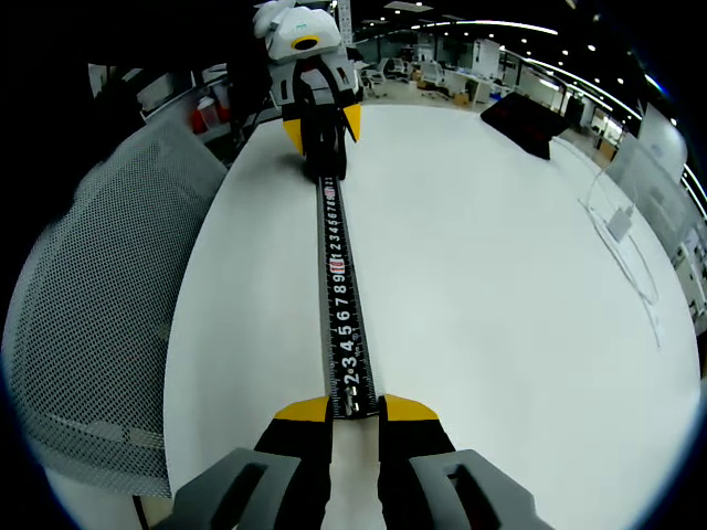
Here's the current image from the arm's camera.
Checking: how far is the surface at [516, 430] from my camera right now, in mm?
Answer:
104 millimeters
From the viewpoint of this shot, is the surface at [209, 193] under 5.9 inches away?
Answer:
No
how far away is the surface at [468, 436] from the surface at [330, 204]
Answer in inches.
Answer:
8.7 inches
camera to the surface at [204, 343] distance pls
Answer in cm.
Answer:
14.9 centimeters
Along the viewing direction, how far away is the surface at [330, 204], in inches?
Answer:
8.5 inches
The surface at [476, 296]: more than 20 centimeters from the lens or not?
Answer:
No
